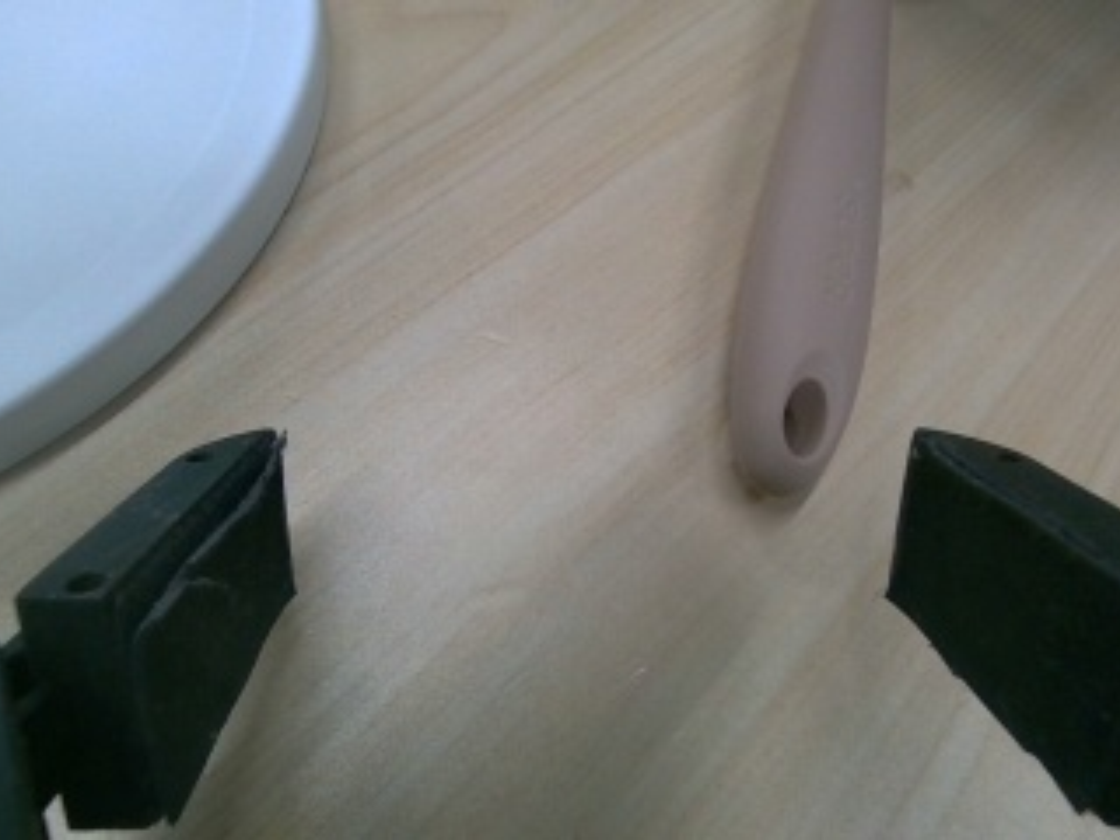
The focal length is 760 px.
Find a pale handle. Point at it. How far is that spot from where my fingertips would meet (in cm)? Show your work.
Where the fingertips would meet: pixel (583, 470), depth: about 11.4 cm
Pale handle: pixel (803, 306), depth: about 12.8 cm
Forward = object depth - fingertip depth = 12.8 - 11.4 = 1.4 cm
Right of the fingertips: about 3.9 cm
Down from the fingertips: about -2.7 cm
Total distance = sqrt(forward^2 + right^2 + down^2) = sqrt(1.4^2 + 3.9^2 + (-2.7)^2) = 4.9 cm
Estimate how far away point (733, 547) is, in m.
0.12
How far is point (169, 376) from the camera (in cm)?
12.2
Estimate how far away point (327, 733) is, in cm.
10.4
